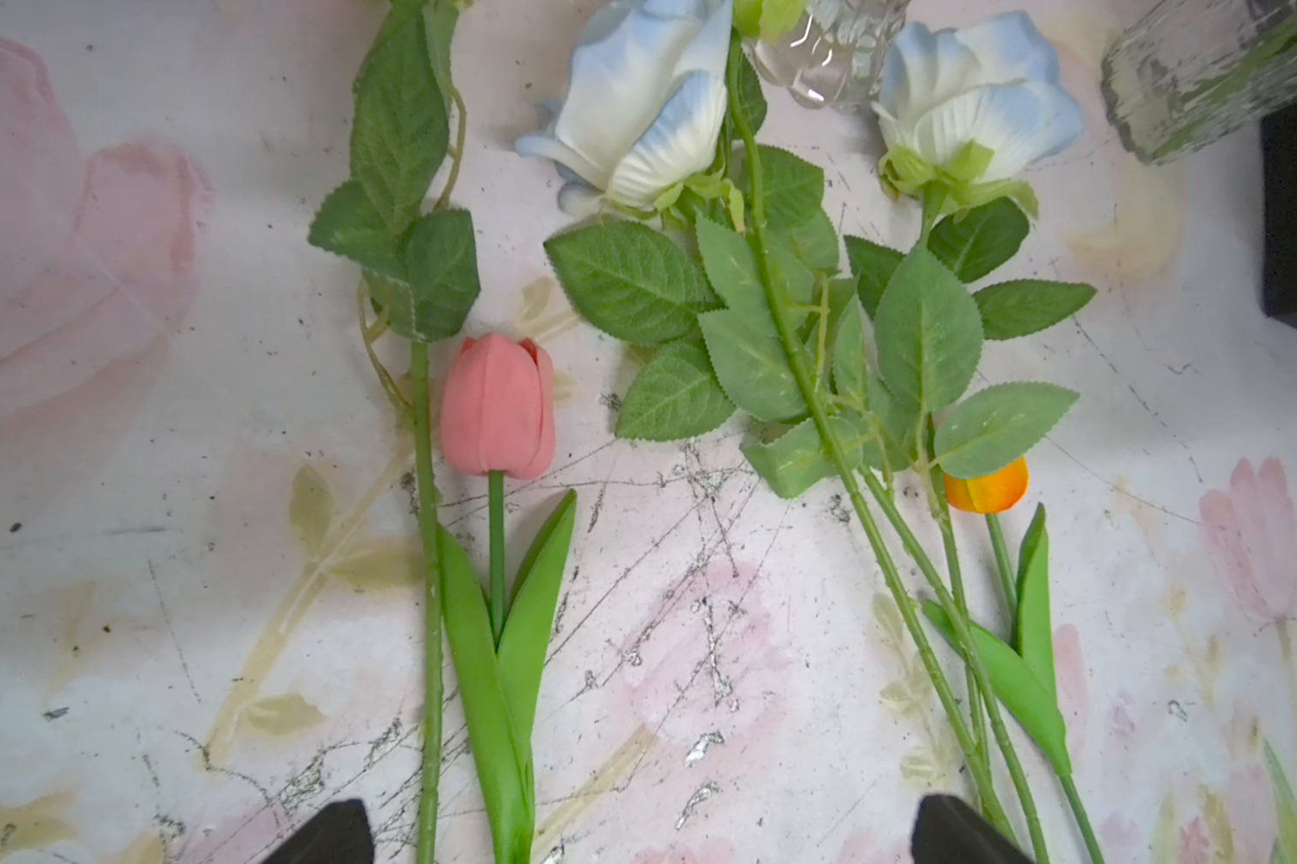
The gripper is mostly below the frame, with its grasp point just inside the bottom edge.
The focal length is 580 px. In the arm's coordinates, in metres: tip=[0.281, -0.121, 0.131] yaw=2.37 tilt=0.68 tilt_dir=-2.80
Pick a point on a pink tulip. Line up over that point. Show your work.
Pink tulip: pixel (498, 409)
Spot straight below the gripper: (536, 710)
Offset right in the picture ≈ -0.018 m
Offset up in the picture ≈ 0.087 m
Picture right, in the arm's axes = (cos(yaw), sin(yaw)) = (cos(2.37), sin(2.37)) = (-0.717, 0.697)
Picture up, in the arm's axes = (-sin(yaw), cos(yaw)) = (-0.697, -0.717)
Move = offset right × picture right + offset up × picture up = -0.018 × (-0.717, 0.697) + 0.087 × (-0.697, -0.717) = (-0.048, -0.075) m
Target = tip + move = (0.281, -0.121) + (-0.048, -0.075) = (0.233, -0.196) m
Length of the move = √((-0.048)² + (-0.075)²) = 0.089 m
Lined up before the move (within 0.02 m)? 0.089 ≥ 0.02, so no
